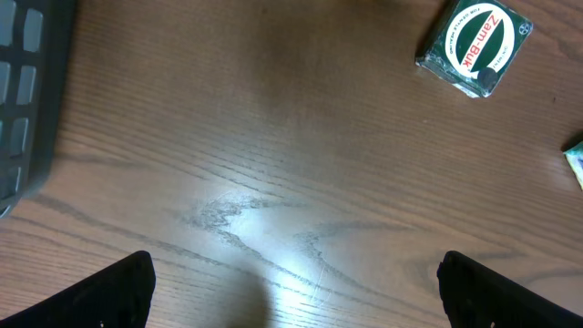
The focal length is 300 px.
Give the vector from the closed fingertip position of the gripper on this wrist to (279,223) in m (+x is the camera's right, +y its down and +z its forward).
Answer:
(-0.011, 0.019, 0.168)

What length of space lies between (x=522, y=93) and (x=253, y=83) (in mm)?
242

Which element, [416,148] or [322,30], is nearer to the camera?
[322,30]

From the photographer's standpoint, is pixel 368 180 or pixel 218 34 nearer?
pixel 218 34

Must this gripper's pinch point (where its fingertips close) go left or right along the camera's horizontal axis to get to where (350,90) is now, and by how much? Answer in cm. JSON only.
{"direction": "right", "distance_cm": 5.0}

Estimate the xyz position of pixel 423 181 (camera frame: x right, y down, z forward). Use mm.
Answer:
(119, 16, 270)

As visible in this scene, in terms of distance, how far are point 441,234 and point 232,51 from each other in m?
0.250

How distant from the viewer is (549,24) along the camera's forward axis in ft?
0.848

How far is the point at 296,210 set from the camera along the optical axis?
0.864 feet

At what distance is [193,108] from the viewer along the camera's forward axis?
0.794 ft

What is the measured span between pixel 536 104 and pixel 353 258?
8.65 inches

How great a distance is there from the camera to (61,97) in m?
0.229

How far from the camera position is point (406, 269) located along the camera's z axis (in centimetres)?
28.3

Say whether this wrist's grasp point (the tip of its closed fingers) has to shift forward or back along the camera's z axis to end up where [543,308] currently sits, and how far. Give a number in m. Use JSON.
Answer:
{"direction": "back", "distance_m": 0.035}

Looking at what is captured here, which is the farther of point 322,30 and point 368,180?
point 368,180

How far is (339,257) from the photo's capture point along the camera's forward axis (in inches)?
10.80

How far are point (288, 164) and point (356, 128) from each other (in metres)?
0.067

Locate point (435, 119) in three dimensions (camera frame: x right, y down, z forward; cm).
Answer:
(12.7, -4.0, 26.2)

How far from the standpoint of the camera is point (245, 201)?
257 millimetres

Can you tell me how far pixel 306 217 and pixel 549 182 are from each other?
23.7 centimetres

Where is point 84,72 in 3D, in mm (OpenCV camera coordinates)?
(-164, -72, 230)

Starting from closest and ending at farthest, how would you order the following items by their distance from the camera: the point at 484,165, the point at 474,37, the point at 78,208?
1. the point at 474,37
2. the point at 78,208
3. the point at 484,165

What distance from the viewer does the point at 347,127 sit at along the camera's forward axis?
0.256 meters

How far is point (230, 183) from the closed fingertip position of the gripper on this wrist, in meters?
0.168

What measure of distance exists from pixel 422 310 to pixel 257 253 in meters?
0.175

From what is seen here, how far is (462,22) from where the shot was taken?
0.726ft

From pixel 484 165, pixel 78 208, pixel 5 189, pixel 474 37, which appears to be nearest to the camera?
pixel 5 189
